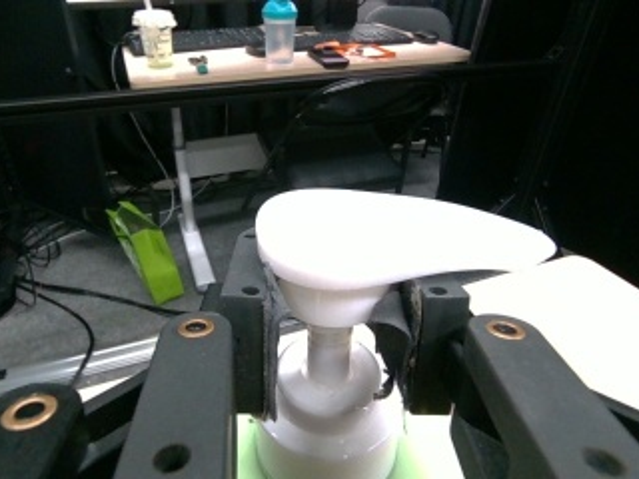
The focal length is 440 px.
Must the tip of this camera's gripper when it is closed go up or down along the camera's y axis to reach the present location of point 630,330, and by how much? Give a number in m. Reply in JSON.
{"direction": "down", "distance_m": 0.103}

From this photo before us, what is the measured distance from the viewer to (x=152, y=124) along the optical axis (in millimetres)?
1778

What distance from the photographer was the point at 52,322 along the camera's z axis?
52.13 inches

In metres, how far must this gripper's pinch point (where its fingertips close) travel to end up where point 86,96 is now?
0.92

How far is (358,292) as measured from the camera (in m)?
0.09

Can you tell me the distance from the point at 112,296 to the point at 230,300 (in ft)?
5.04

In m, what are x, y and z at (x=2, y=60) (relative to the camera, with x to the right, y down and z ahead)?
(-0.992, -0.561, 1.278)

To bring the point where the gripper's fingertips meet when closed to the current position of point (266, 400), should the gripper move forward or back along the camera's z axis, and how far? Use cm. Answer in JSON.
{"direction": "back", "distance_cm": 2.8}

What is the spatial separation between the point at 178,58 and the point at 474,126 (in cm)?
87.9

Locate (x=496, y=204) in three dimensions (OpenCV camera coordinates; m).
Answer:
(0.609, -0.121, 1.549)

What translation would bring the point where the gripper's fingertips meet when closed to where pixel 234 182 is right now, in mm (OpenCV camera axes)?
(-422, -288, 2002)

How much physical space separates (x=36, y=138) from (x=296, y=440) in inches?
68.00

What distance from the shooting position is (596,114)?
1.29 metres

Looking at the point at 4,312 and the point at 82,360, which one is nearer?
the point at 82,360

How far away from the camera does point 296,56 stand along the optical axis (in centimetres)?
121.6

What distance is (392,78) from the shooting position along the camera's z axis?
101.9cm

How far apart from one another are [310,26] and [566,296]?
135.1 centimetres

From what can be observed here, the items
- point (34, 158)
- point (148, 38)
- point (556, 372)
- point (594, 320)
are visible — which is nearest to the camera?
point (556, 372)

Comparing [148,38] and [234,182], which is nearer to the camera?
[148,38]

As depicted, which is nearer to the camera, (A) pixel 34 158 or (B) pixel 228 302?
(B) pixel 228 302

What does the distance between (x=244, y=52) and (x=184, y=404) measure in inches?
53.32

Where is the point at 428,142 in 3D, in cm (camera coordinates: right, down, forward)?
(60.8, -54.6, 249.7)

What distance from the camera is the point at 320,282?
0.08m

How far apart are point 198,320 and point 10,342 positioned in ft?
5.00

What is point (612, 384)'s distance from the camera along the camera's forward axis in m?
0.48

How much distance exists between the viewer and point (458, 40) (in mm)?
2060

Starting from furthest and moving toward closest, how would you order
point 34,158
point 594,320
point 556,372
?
point 34,158 → point 594,320 → point 556,372
